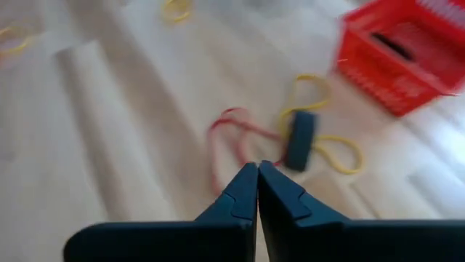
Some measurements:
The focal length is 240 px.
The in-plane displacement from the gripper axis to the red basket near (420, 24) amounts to 21.2 centimeters to the right and 7.7 centimeters up.
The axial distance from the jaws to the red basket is 21.6 centimeters.
